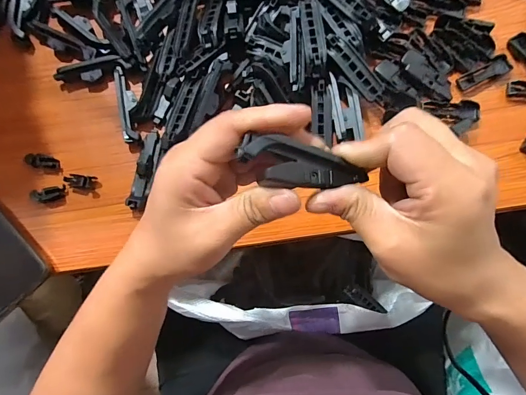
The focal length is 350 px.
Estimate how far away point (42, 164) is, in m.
0.33
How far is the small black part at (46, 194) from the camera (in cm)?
32.2
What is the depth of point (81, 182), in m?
0.32
